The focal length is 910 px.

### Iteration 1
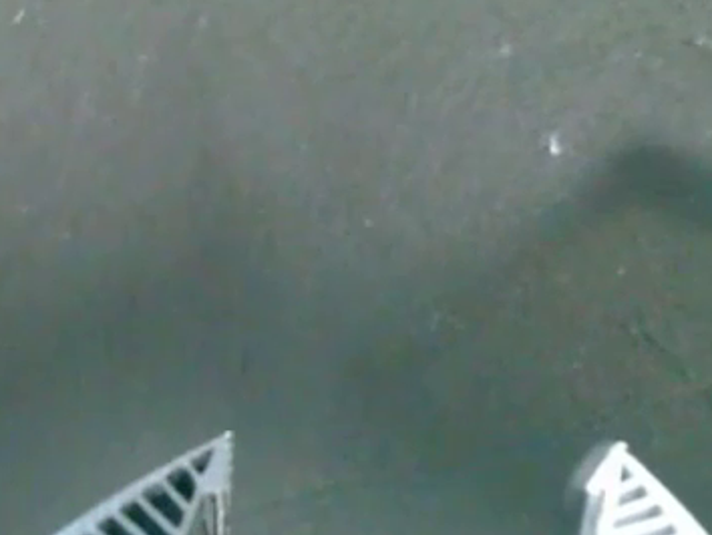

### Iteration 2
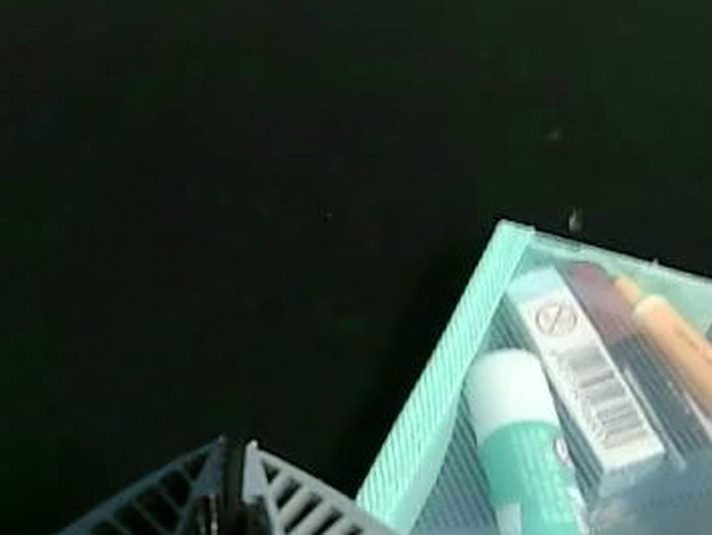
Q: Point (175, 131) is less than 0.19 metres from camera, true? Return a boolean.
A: False
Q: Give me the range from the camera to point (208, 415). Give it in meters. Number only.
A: 0.244
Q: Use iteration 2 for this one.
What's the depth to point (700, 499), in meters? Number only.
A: 0.227
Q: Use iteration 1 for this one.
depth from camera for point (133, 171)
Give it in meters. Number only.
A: 0.361
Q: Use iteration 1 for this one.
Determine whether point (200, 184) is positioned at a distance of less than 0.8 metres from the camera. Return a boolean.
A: True
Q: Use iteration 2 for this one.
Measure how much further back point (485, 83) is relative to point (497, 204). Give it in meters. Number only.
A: 0.048
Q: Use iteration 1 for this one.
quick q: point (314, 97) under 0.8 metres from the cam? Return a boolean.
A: True
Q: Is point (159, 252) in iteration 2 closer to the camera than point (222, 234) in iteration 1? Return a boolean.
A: True
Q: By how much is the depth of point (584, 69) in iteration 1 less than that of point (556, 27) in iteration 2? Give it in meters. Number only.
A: 0.061
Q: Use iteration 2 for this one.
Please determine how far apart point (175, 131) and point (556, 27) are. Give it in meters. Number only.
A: 0.155
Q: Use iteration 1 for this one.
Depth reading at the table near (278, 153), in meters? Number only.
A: 0.340
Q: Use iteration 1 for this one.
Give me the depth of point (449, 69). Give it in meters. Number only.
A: 0.325
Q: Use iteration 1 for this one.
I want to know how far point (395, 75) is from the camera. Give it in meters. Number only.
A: 0.332
